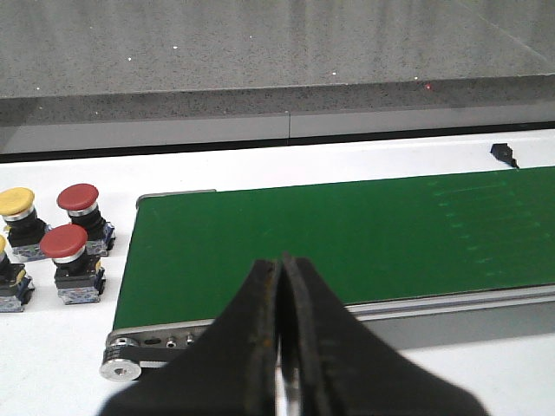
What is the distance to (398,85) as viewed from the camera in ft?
1.88

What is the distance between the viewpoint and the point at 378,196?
42.5cm

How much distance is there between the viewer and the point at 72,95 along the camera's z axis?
54.1 centimetres

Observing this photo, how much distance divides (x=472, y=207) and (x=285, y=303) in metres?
0.35

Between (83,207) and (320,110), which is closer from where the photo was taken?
(83,207)

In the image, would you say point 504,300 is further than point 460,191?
No

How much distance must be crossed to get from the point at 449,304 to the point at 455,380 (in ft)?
0.22

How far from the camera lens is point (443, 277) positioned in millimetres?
345

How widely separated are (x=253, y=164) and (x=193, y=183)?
0.09m

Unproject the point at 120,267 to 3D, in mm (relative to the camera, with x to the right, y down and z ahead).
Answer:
(-163, 82, 444)

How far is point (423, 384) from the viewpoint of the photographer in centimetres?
6.1

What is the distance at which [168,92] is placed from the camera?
549mm

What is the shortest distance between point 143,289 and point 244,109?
31.3 cm

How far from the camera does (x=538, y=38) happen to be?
0.68m

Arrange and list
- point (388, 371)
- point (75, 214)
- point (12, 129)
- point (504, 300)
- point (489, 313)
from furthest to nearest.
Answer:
point (12, 129)
point (75, 214)
point (489, 313)
point (504, 300)
point (388, 371)

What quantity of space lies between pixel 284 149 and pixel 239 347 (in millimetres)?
549

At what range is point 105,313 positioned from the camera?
1.310 feet

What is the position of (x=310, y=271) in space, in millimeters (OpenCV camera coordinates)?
(8, 21, 107)

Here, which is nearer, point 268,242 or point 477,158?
point 268,242

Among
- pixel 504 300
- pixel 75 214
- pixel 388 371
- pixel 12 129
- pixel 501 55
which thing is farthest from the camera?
pixel 501 55

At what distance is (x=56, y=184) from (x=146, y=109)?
0.15 m

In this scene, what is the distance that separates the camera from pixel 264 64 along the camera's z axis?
2.010ft

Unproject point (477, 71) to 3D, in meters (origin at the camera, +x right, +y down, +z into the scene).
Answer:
(0.271, -0.160, 0.585)
